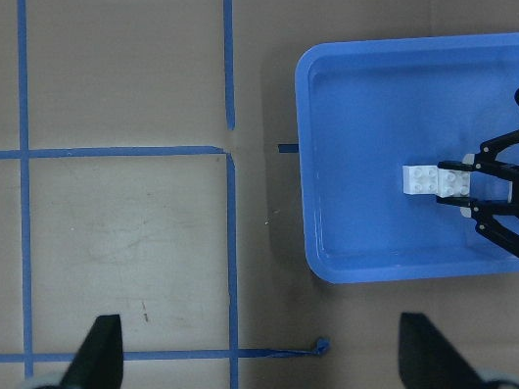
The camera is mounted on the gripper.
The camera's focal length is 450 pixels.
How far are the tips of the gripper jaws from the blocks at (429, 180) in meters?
0.416
